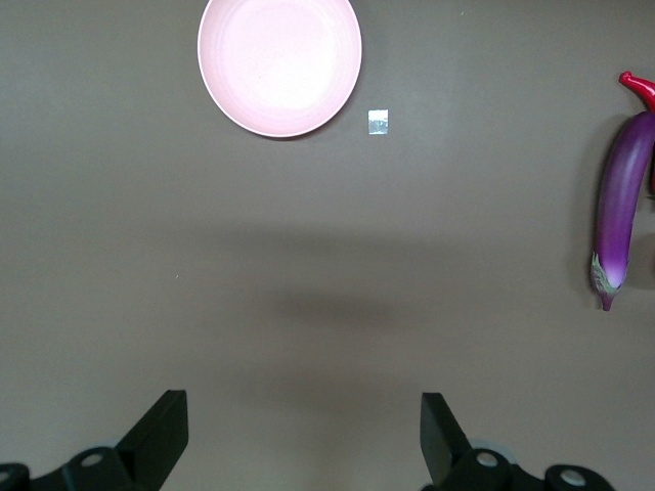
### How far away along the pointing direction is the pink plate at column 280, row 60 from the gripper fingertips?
The forward distance from the fingertips along the tool axis to the pink plate is 353mm.

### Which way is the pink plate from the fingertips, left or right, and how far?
Taken left-right from the claw, the pink plate is located 52mm to the left.

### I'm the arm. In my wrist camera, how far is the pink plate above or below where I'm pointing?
The vertical component of the pink plate's offset from the gripper axis, in the wrist image, is 268mm up.

